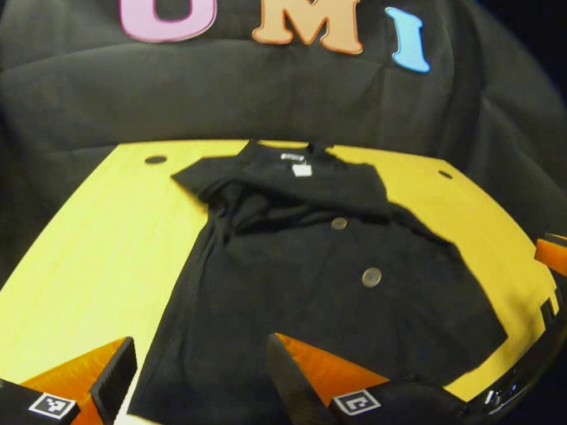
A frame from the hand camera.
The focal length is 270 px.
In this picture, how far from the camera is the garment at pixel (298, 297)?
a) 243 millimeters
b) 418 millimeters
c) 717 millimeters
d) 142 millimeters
a) 243 millimeters

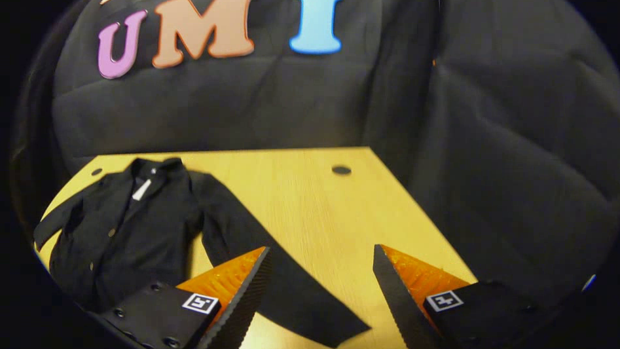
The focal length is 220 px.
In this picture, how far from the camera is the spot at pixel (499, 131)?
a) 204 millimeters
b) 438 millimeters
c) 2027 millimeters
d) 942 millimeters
b) 438 millimeters

